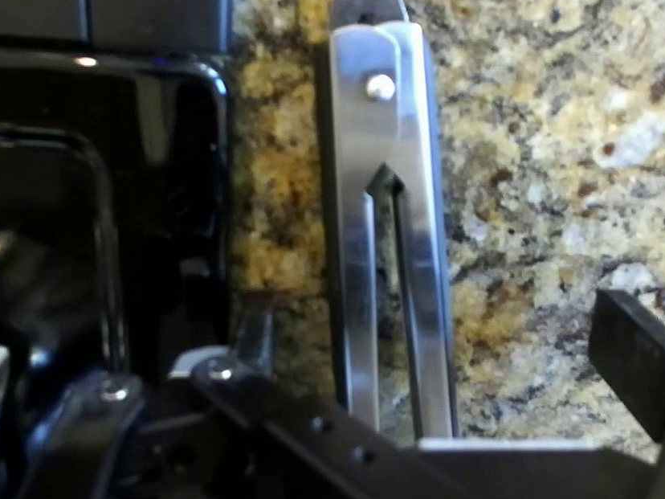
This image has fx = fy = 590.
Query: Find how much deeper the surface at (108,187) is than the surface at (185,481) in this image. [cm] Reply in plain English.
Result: About 2.8 centimeters further away.
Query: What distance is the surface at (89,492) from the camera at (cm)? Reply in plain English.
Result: The camera is 8.3 centimeters from the surface at (89,492).
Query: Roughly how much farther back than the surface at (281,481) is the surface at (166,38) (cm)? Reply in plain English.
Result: The surface at (166,38) is farther by 3.8 centimeters.
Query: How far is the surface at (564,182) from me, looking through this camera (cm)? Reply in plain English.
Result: The surface at (564,182) sits about 15.8 centimeters away.
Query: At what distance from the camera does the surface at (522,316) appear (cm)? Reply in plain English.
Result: Roughly 17.2 centimeters from the viewpoint.
